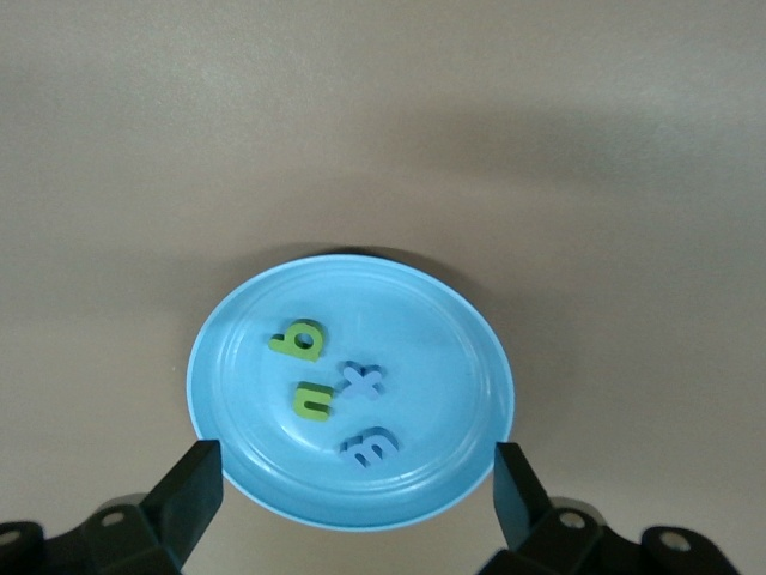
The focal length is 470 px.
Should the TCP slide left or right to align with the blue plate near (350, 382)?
I'm going with left.

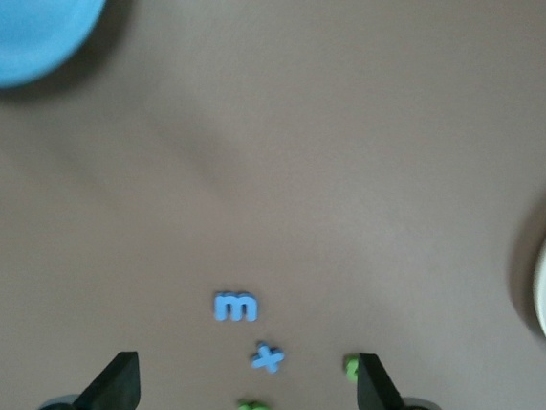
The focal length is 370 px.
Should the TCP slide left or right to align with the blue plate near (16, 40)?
I'm going with left.

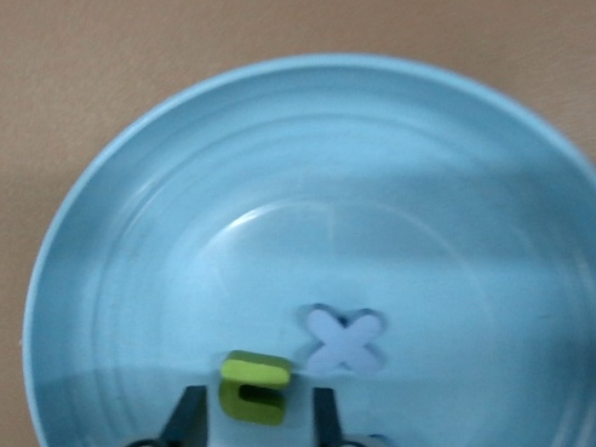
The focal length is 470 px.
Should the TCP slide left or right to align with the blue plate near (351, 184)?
I'm going with right.

